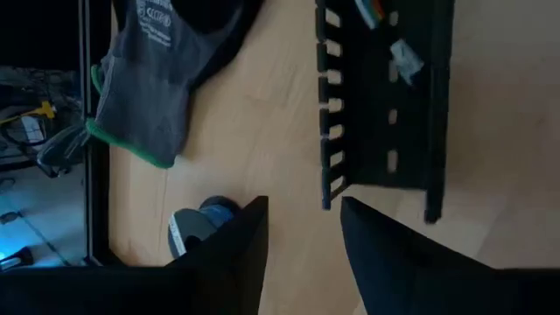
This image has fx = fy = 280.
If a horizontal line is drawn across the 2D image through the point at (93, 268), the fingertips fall above it.
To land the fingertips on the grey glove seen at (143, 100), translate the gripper 0.125 m to the left, 0.022 m up and 0.139 m forward.
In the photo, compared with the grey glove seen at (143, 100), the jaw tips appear lower.
